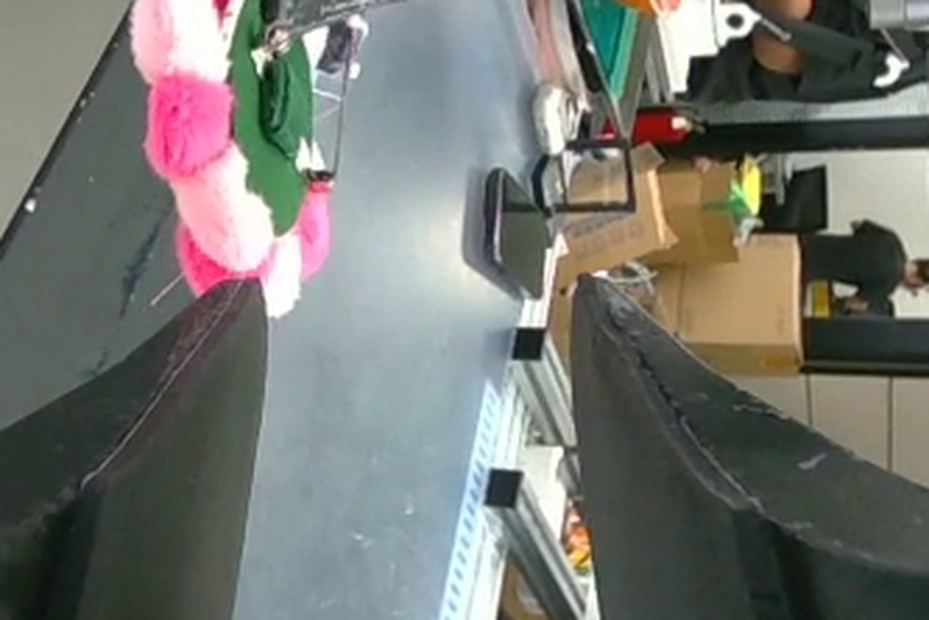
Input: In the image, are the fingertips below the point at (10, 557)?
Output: no
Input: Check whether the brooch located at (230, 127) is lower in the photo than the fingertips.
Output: no
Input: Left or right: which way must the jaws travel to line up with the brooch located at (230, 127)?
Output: left
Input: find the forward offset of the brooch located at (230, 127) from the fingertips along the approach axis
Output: 2.4 cm
